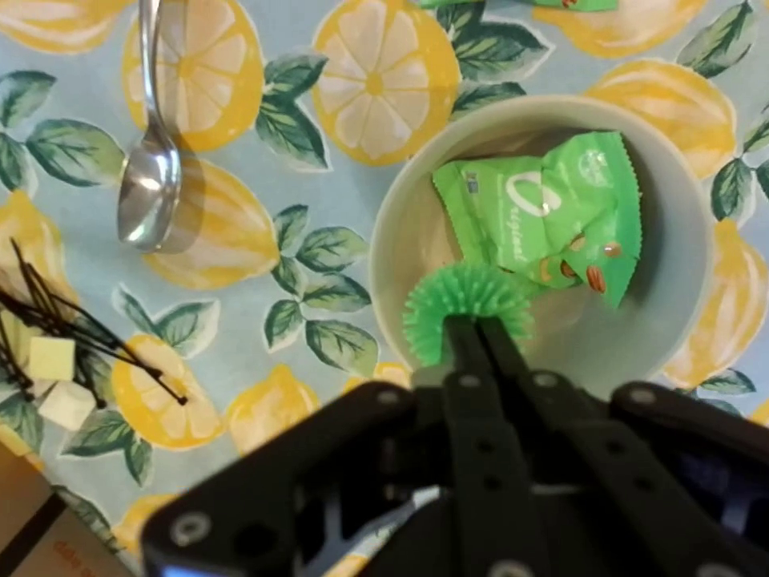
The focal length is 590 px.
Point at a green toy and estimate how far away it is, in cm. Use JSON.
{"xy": [460, 289], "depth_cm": 17.2}
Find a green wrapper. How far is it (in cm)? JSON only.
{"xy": [521, 200], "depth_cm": 26.9}
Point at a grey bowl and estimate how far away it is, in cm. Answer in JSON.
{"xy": [685, 240], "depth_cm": 25.3}
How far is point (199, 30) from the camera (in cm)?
29.3
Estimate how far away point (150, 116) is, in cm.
30.3
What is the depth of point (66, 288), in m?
0.335
